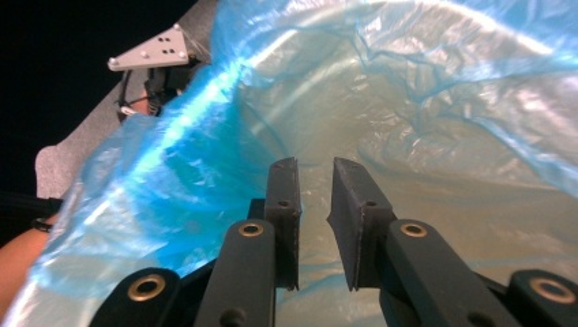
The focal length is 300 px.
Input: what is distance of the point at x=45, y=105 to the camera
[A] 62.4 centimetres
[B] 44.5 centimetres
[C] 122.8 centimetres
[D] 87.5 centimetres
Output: [C] 122.8 centimetres
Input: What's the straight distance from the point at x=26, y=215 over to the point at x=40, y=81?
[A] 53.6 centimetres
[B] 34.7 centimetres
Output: [A] 53.6 centimetres
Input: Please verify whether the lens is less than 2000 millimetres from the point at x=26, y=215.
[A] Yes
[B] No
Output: [A] Yes
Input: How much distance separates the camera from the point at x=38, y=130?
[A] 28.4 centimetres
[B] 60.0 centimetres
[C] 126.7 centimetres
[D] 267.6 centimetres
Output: [C] 126.7 centimetres
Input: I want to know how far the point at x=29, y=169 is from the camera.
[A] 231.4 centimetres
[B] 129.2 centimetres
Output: [B] 129.2 centimetres
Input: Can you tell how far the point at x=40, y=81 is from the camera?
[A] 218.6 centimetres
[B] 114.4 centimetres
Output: [B] 114.4 centimetres
